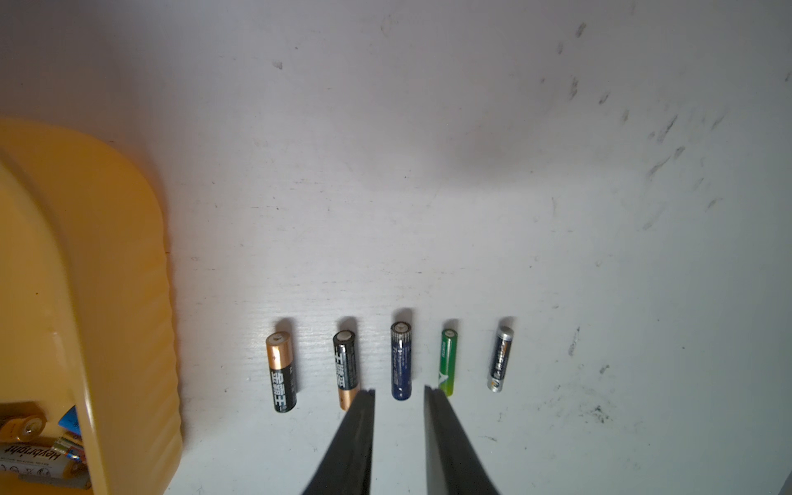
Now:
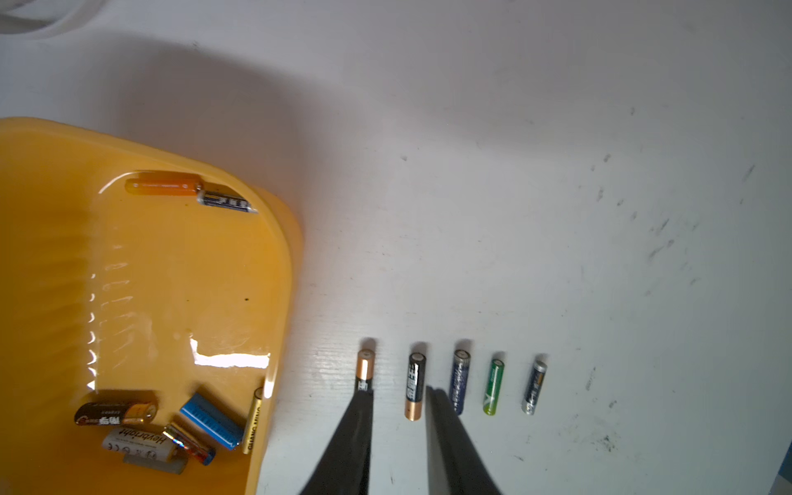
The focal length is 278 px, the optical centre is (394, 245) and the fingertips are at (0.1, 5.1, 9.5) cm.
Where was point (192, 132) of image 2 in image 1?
out of view
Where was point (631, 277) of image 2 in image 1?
[624, 207]
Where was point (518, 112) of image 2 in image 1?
out of view
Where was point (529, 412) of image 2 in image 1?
[496, 388]
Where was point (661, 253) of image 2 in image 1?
[666, 168]
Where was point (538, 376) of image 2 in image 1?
[503, 346]
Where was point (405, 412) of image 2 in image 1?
[340, 401]
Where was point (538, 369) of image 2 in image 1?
[503, 337]
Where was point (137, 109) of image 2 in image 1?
out of view
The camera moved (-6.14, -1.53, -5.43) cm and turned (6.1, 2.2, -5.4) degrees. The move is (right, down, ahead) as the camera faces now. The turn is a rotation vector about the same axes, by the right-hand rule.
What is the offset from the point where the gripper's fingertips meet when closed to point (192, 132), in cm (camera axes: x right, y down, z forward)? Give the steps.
Match in image 1: out of view, so can't triangulate
Depth ≈ 18.6 cm
Right of the camera ≈ -13.6 cm
Down from the camera ≈ -7.1 cm
Offset = (right, down, depth) - fingertips = (-13.6, -7.1, 18.6) - (0.1, 5.1, 9.5) = (-13.7, -12.2, 9.1) cm
Would the fingertips close on that exact spot? no
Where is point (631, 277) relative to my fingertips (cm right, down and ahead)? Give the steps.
Match in image 1: (624, 207)
Lens distortion: small
Without the rotation = (624, 207) rotated by (-6.1, -2.2, 5.4) degrees = (607, 258)
Parallax in x = 607 - 631 = -24 px
Pixels from centre = 607 - 394 = 213 px
Depth = (focal length × move right - pixels from centre × move ahead) / parallax = (278 × (-6.14) - 213 × (-5.43)) / (-24) = (-1706.92 - (-1156.59)) / (-24) = -550.33 / (-24) = 22.9 cm
Right of the camera = (x - centre x) × depth / focal length = (631 - 394) × 22.9 / 278 = 19.5 cm
Down from the camera = (y - centre y) × depth / focal length = (277 - 245) × 22.9 / 278 = 2.6 cm
Offset = (right, down, depth) - fingertips = (19.5, 2.6, 22.9) - (0.1, 5.1, 9.5) = (19.4, -2.5, 13.4) cm
Would the fingertips close on that exact spot? no
